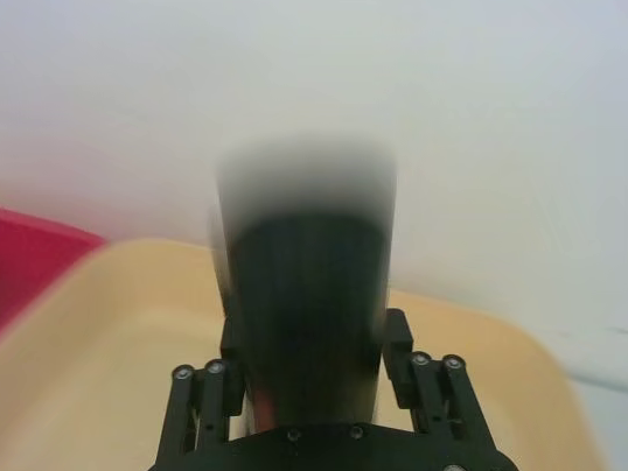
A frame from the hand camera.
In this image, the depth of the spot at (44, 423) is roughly 29.2 cm.
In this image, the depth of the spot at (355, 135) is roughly 33.8 cm.
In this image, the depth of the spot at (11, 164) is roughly 42.1 cm.
